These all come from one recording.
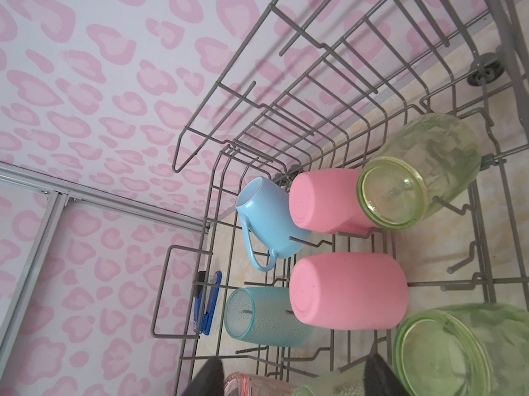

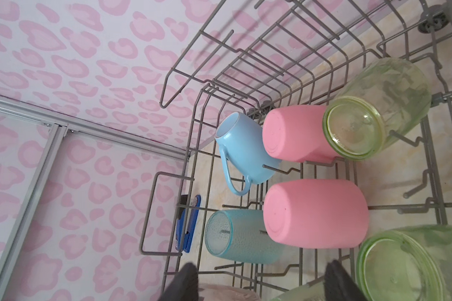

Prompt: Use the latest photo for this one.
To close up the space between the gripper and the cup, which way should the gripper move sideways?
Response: Right.

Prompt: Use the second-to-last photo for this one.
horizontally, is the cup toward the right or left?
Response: Right.

